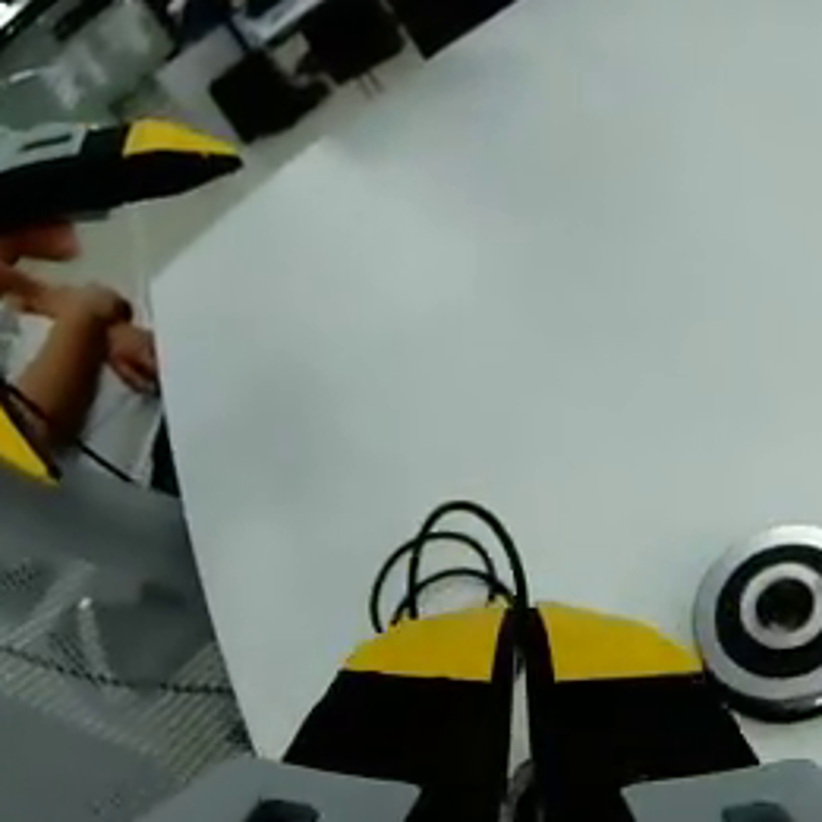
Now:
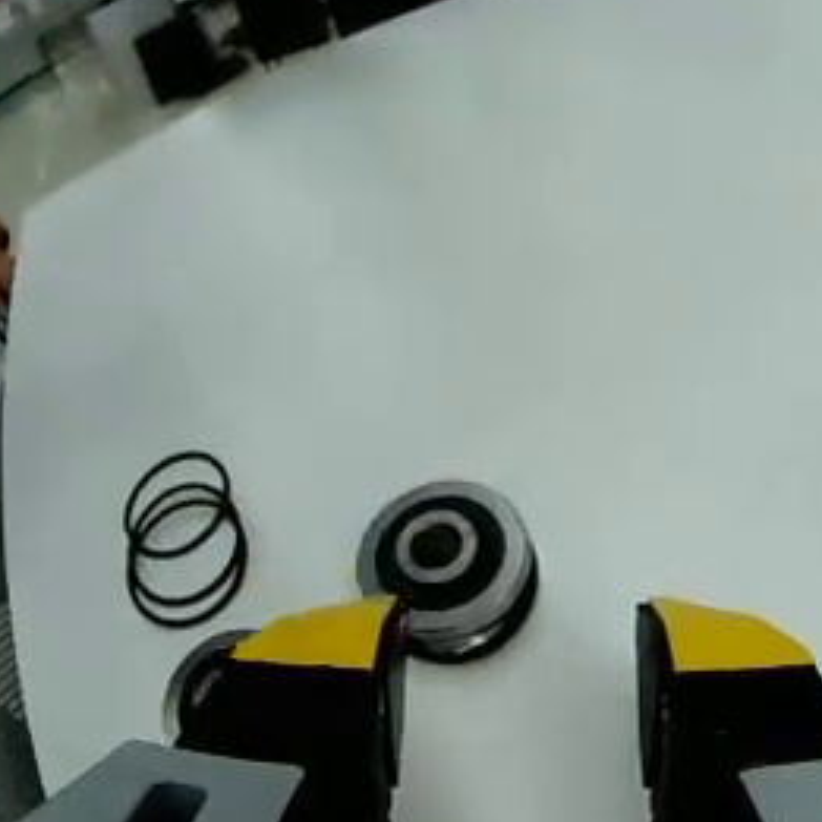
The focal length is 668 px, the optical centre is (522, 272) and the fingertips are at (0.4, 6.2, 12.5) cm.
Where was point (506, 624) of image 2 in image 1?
out of view
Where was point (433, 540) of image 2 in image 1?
[779, 598]
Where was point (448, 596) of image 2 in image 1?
[803, 660]
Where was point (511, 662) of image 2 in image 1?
out of view
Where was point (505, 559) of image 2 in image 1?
out of view
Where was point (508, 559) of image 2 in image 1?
out of view
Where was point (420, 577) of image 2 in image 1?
[772, 643]
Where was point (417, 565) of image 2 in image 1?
[766, 628]
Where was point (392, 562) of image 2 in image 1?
[736, 626]
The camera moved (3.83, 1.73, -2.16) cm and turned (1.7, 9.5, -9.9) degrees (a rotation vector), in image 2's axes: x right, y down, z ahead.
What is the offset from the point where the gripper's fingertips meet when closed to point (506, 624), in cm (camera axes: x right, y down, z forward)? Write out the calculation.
Match in image 1: out of view, so can't triangulate
Estimated depth ≈ 13.6 cm
Right of the camera ≈ -0.3 cm
Down from the camera ≈ 7.9 cm
Offset = (right, down, depth) - fingertips = (-0.3, 7.9, 13.6) - (0.4, 6.2, 12.5) = (-0.7, 1.7, 1.1) cm
Is that point where the fingertips would close? maybe
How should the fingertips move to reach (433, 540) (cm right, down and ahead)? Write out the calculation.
Match in image 1: (779, 598)
Lens distortion: too large to triangulate
Estimated depth ≈ 14.6 cm
Right of the camera ≈ -2.1 cm
Down from the camera ≈ 6.2 cm
Offset = (right, down, depth) - fingertips = (-2.1, 6.2, 14.6) - (0.4, 6.2, 12.5) = (-2.5, 0.0, 2.1) cm
Is that point where the fingertips would close? no
